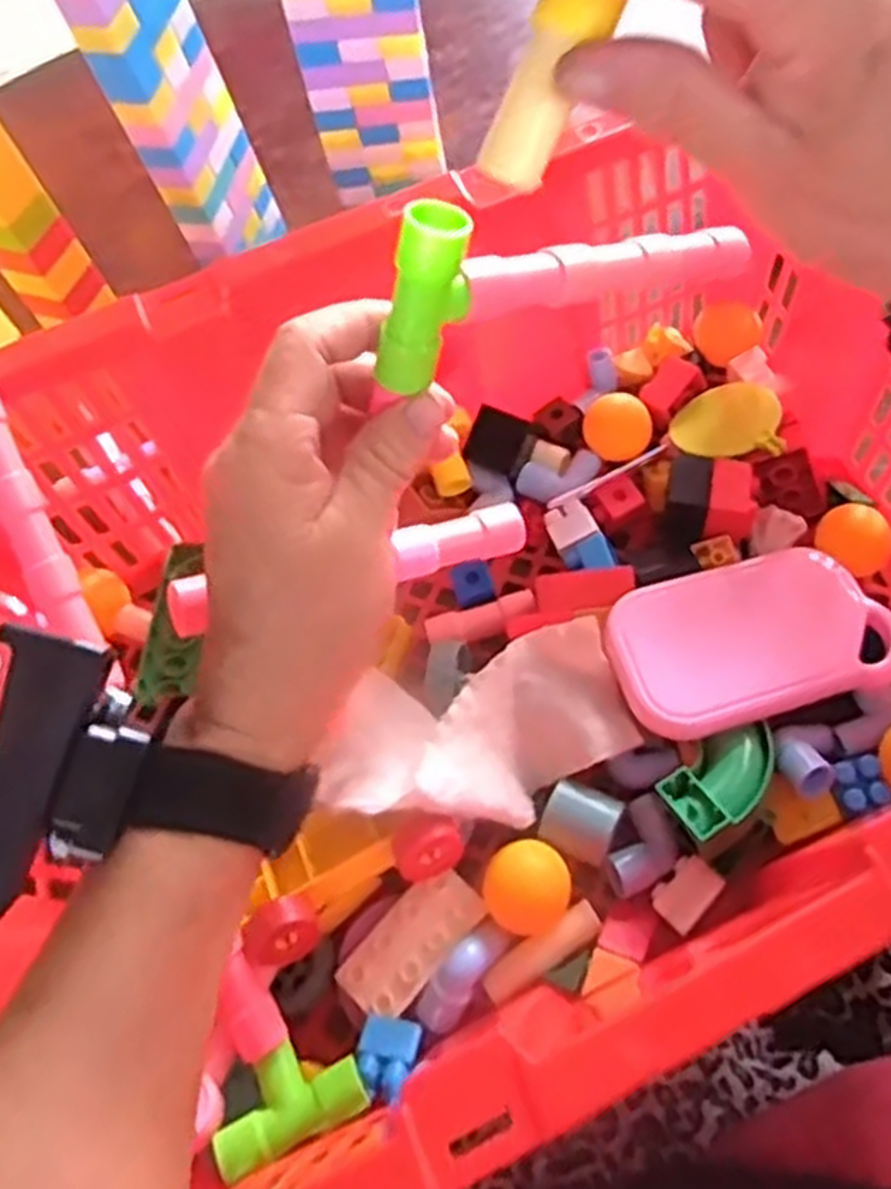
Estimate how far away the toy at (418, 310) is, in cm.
29.3
